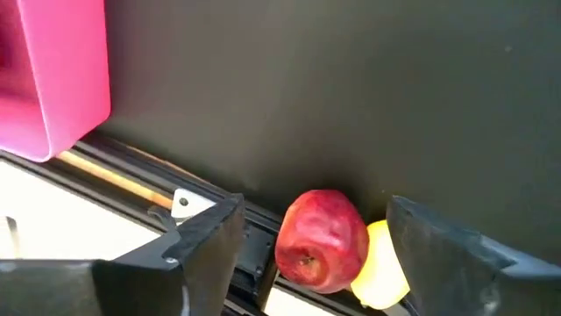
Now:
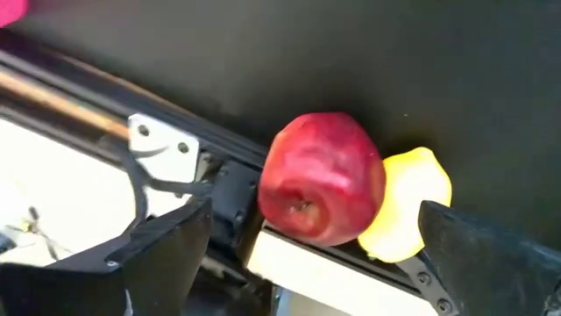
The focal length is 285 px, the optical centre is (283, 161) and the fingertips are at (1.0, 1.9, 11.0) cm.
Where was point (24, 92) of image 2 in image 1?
[96, 173]
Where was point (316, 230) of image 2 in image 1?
[319, 279]
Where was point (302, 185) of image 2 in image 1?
[308, 245]
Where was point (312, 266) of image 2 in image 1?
out of view
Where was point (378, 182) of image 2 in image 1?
[362, 242]
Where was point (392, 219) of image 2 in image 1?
[375, 271]
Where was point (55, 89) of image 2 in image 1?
[119, 170]
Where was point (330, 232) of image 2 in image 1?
[329, 280]
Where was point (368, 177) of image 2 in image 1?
[355, 239]
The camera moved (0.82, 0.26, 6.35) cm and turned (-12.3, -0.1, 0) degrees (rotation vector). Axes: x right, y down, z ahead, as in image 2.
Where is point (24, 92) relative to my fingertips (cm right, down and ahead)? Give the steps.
Match in image 1: (96, 173)
Lens distortion: small
Without the rotation = (96, 173) rotated by (12.3, 0.1, 0) degrees = (94, 111)
Disparity in x = 94 - 24 = 70 px
Pixels from centre = 94 - 283 = -189 px
Depth = (focal length * move right - pixels from centre * move ahead) / disparity = (285 * 0.82 - (-189) * 6.35) / 70 = (233.7 - (-1200.15)) / 70 = 1433.85 / 70 = 20.5 cm
Right of the camera ≈ -18.9 cm
Down from the camera ≈ -5.0 cm
Offset = (right, down, depth) - fingertips = (-18.9, -5.0, 20.5) - (1.0, 1.9, 11.0) = (-19.9, -6.9, 9.5) cm
Between the fingers? no
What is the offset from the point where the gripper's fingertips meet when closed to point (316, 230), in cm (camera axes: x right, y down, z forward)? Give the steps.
Match in image 1: (319, 279)
Lens distortion: small, but the shift is too small to rely on once the turn is undone
Depth ≈ 14.0 cm
Right of the camera = (x - centre x) * depth / focal length = (316 - 283) * 14.0 / 285 = 1.6 cm
Down from the camera = (y - centre y) * depth / focal length = (230 - 161) * 14.0 / 285 = 3.4 cm
Offset = (right, down, depth) - fingertips = (1.6, 3.4, 14.0) - (1.0, 1.9, 11.0) = (0.6, 1.5, 3.0) cm
Between the fingers? no
